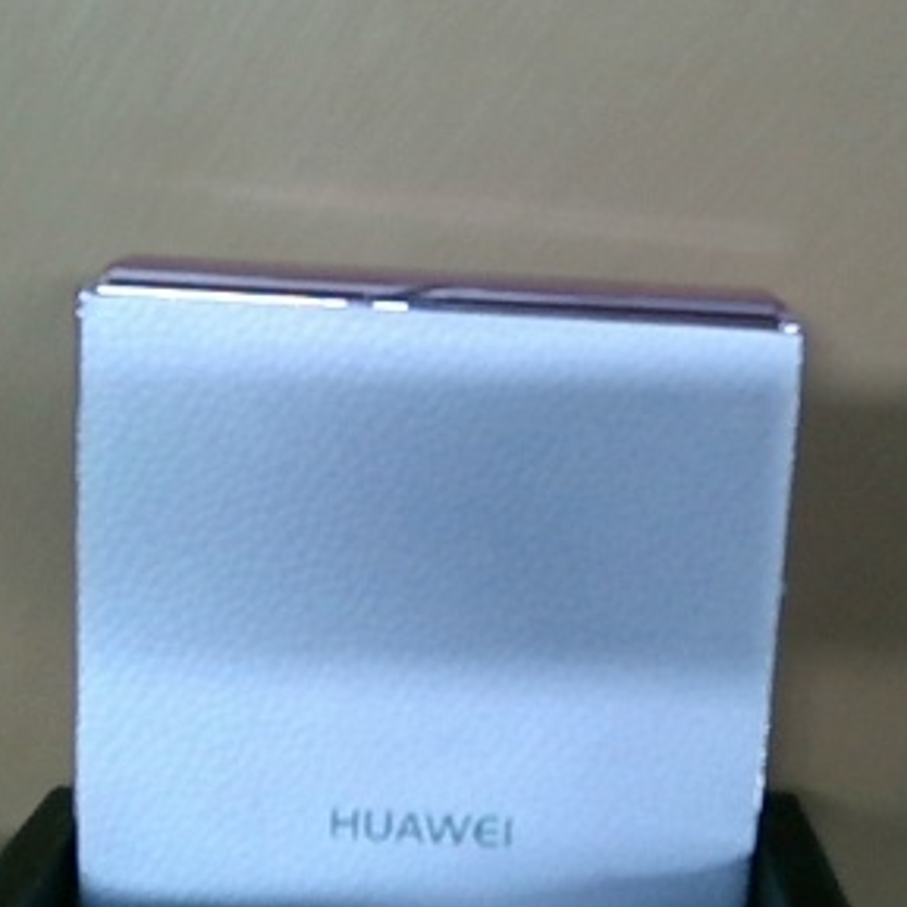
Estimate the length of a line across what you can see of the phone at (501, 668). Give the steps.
Physical size ≈ 7.5 cm
Opposite edges: (79, 649), (769, 681)
Apparent size = √((769 − 79)² + (681 − 649)²) = 691 px
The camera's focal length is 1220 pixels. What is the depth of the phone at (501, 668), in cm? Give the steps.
Distance = focal length × physical size / apparent size = 1220 × 7.5 / 691 = 13.2 cm
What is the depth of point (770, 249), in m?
0.143
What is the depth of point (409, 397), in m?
0.126
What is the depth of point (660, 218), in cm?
14.3
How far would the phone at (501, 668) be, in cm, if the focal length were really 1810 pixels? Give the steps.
Distance = focal length × physical size / apparent size = 1810 × 7.5 / 691 = 19.6 cm
